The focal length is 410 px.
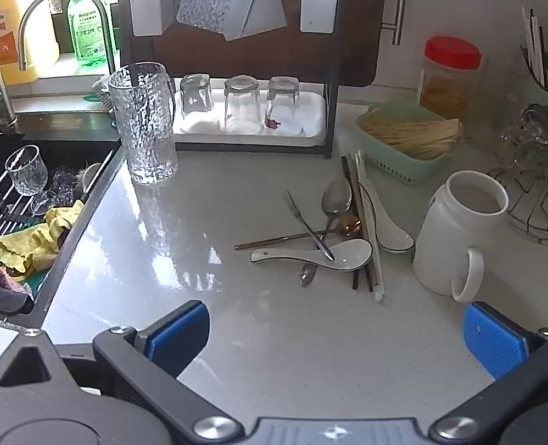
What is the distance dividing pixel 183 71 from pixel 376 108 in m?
0.31

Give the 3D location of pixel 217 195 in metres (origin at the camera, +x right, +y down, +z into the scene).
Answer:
(-0.076, -0.036, 0.551)

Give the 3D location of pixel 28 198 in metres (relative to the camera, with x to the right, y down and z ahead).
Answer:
(-0.438, -0.039, 0.636)

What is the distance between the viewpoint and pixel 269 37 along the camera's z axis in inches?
22.47

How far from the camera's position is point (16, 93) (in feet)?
2.50

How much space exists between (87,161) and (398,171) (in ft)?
1.71

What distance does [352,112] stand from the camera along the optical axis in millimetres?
701

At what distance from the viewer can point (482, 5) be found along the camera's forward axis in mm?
537

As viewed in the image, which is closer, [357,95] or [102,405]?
[102,405]

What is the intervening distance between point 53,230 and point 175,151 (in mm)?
212

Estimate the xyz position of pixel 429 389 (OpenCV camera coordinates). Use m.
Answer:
(0.146, 0.164, 0.356)

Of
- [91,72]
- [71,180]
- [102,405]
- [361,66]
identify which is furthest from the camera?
[91,72]

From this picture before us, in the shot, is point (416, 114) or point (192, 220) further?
point (416, 114)

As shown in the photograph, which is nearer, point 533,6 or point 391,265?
point 391,265

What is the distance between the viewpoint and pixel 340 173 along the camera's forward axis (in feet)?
1.90

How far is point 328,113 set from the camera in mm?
557

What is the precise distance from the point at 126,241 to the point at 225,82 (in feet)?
0.93

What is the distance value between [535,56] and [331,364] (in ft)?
1.74

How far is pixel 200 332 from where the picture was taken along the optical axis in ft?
0.43

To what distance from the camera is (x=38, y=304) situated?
1.404ft

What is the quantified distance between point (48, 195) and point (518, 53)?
0.84 m

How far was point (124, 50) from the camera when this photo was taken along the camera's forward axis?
0.50 metres

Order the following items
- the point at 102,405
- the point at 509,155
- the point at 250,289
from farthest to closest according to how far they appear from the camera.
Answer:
the point at 509,155 > the point at 250,289 > the point at 102,405
